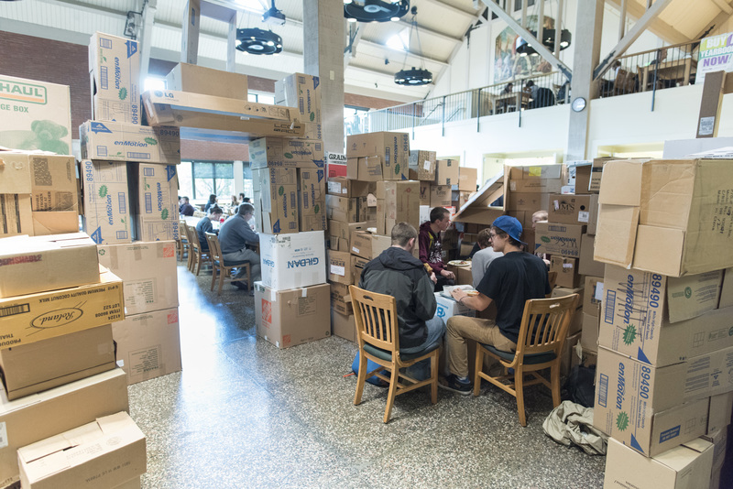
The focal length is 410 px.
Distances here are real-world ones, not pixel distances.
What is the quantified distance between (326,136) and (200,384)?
2.94 meters

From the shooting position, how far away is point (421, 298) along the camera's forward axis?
2.54m

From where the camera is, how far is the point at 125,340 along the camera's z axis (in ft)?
9.68

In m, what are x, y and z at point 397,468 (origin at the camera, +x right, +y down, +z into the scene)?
(0.16, 1.15, 2.09)

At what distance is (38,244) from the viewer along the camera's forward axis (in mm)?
1629

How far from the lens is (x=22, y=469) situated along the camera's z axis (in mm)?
1423

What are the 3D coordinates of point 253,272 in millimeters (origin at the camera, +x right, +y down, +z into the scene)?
(-1554, 384, 5617)

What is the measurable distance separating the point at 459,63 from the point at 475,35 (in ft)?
3.57

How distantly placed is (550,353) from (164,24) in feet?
39.4

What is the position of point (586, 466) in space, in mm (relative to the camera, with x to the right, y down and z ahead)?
(1128, 1137, 2094)

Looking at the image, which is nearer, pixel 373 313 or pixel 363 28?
pixel 373 313

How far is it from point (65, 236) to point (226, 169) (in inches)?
525

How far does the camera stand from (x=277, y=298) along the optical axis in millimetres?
3598

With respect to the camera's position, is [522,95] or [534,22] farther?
[534,22]

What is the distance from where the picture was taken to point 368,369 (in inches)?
117

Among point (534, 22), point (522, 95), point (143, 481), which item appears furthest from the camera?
point (534, 22)

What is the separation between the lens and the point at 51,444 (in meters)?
1.51

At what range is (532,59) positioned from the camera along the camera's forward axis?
43.3ft

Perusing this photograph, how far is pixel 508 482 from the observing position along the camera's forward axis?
199 centimetres

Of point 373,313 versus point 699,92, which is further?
point 699,92

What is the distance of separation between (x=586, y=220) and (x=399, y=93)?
1540 cm

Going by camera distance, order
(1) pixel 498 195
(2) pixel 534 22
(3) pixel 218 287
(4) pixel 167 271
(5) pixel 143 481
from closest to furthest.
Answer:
(5) pixel 143 481
(4) pixel 167 271
(1) pixel 498 195
(3) pixel 218 287
(2) pixel 534 22

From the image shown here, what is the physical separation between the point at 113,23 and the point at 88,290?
11384 mm
